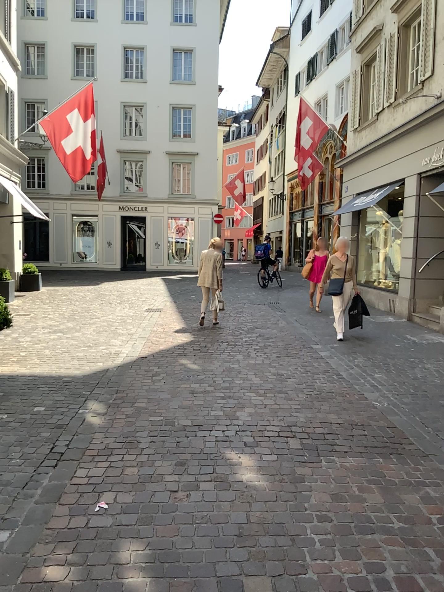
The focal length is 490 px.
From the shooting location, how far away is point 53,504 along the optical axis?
2.91 m

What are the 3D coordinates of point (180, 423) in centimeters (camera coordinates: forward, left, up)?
(412, 36, -108)

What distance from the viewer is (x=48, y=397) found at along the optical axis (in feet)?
15.5

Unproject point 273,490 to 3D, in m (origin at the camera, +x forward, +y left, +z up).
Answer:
(3.06, -0.31, -1.22)

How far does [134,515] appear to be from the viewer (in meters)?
2.76

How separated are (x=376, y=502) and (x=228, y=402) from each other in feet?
6.30

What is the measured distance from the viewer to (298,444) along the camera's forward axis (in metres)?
3.76

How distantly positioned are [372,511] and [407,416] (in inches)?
69.6

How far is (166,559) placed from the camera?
2391mm

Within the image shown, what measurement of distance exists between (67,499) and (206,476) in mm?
863

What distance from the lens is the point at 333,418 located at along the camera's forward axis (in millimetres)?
4324

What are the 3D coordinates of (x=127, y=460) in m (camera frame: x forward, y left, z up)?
(3.45, 0.67, -1.16)

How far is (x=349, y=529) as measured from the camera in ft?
8.75

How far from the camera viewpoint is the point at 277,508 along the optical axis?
9.36 ft

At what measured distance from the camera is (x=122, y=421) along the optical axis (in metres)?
4.18
